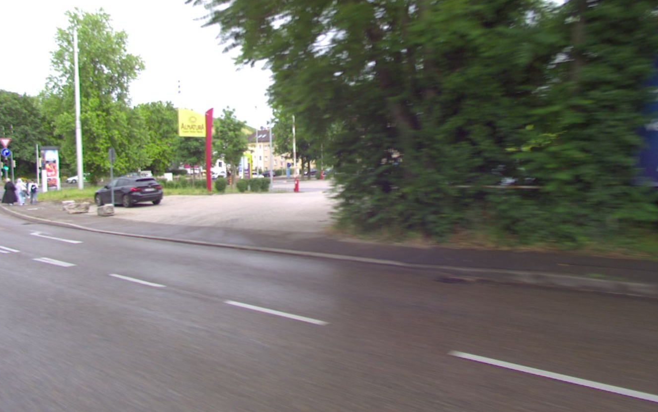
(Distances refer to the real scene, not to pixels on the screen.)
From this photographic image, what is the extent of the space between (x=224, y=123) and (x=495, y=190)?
1154 inches

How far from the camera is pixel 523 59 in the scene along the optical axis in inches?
365

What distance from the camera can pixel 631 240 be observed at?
27.0ft

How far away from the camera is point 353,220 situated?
12437 mm

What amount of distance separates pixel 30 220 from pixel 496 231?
704 inches

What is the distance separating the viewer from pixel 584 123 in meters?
8.59

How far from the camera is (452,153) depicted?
9071 millimetres

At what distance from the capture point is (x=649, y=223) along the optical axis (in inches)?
352

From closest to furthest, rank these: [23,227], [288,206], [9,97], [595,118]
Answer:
[595,118]
[23,227]
[288,206]
[9,97]

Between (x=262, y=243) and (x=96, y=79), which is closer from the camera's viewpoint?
(x=262, y=243)

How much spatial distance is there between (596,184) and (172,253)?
7.80 meters

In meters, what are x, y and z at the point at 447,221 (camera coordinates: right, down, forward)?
(2.20, 0.28, 9.53)

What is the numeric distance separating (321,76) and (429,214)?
10.6 ft

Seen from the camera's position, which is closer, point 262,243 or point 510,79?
point 510,79

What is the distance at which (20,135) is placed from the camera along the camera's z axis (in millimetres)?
69907

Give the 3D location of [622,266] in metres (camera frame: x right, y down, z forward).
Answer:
(3.89, 0.76, 6.99)

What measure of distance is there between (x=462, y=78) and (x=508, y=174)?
96.2 inches

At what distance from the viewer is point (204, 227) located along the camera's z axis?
13.5m

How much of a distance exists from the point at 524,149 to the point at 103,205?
2051 cm

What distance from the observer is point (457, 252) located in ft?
28.2

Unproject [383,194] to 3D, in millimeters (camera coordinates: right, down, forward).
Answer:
(1102, -227, 10187)

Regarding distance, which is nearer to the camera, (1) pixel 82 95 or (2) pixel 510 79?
(2) pixel 510 79

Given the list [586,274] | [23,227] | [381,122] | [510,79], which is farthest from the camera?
[23,227]
